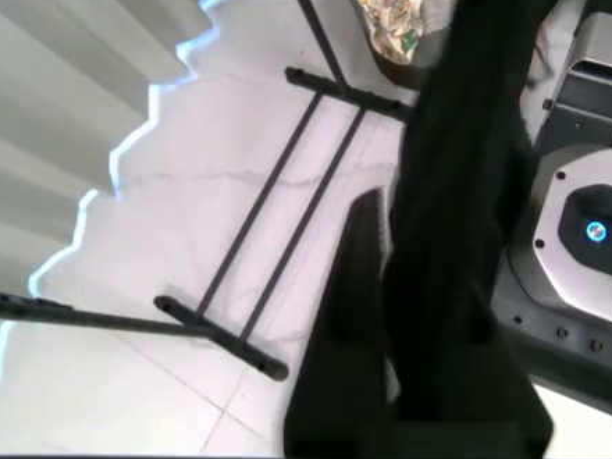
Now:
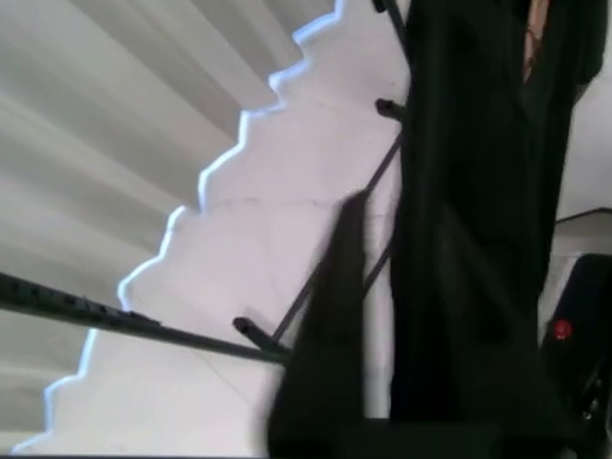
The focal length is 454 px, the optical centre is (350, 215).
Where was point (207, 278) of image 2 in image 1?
[126, 261]
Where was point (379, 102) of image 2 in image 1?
[288, 70]
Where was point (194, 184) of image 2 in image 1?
[104, 165]
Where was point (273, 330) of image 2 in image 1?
[196, 305]
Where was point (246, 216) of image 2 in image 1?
[162, 194]
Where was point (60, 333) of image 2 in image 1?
out of view
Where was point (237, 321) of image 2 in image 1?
[157, 300]
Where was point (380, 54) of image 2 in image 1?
[289, 22]
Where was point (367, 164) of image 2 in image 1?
[280, 134]
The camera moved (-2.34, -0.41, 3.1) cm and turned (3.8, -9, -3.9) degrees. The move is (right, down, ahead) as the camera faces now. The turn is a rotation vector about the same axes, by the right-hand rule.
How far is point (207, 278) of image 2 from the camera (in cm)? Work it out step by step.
In image 1: (126, 261)
Lens distortion: small
With the camera's turn undone = (126, 261) rotated by (-3.8, 9, 3.9) degrees = (204, 276)
Parallax in x = 204 - 207 = -3 px, too small to triangulate
Depth by eye ~ 127.5 cm
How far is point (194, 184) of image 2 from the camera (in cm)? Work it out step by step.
In image 1: (104, 165)
Lens distortion: small
With the camera's turn undone = (104, 165) rotated by (-3.8, 9, 3.9) degrees = (193, 185)
Parallax in x = 193 - 194 = -1 px, too small to triangulate
Depth by eye ~ 133.3 cm
